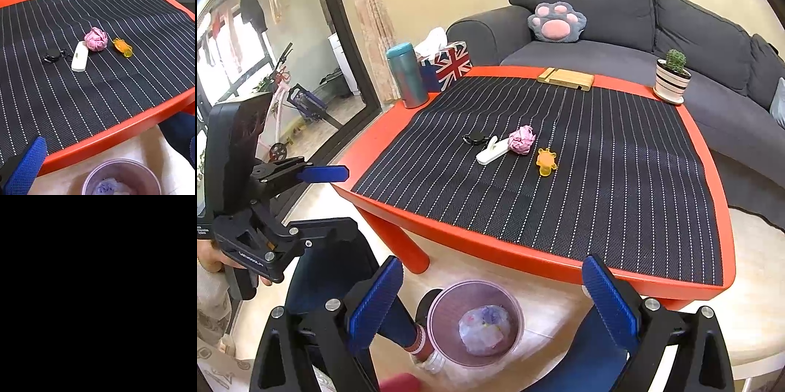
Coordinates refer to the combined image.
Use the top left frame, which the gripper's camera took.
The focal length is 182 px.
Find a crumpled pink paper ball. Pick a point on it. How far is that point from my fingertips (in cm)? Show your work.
Where the fingertips would meet: pixel (117, 134), depth ≈ 13.1 cm
Crumpled pink paper ball: pixel (96, 38), depth ≈ 29.7 cm
Ahead = object depth − fingertip depth = 29.7 − 13.1 = 16.6 cm
Right of the fingertips ≈ -3.6 cm
Down from the fingertips ≈ -11.7 cm
Distance = √(ahead² + right² + down²) = √(16.6² + (-3.6)² + (-11.7)²) = 20.6 cm
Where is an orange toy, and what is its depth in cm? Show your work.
Location: (122, 47)
Opposite edges: (113, 39), (132, 55)
Apparent size = √((132 − 113)² + (55 − 39)²) = 25 px
Real size ≈ 4.6 cm
Depth = focal length × real size ÷ apparent size = 182 × 4.6 ÷ 25 = 33.5 cm
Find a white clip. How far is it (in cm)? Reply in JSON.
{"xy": [79, 56], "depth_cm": 29.1}
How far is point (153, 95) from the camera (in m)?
0.27
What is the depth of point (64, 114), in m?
0.23
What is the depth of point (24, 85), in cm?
25.1
